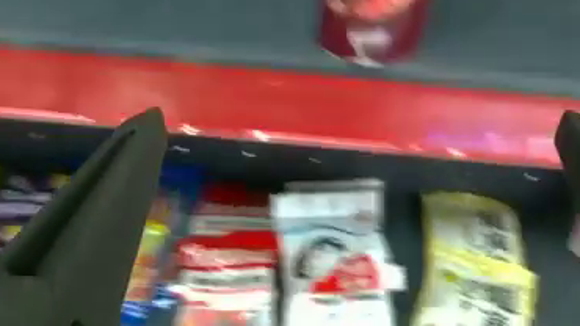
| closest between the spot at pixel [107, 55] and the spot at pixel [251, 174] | the spot at pixel [107, 55] |
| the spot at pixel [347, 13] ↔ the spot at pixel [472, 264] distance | 50cm |
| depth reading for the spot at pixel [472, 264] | 67cm |
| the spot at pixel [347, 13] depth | 28cm |
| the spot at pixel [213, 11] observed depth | 33cm |
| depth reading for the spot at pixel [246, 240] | 66cm |
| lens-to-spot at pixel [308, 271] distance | 63cm |
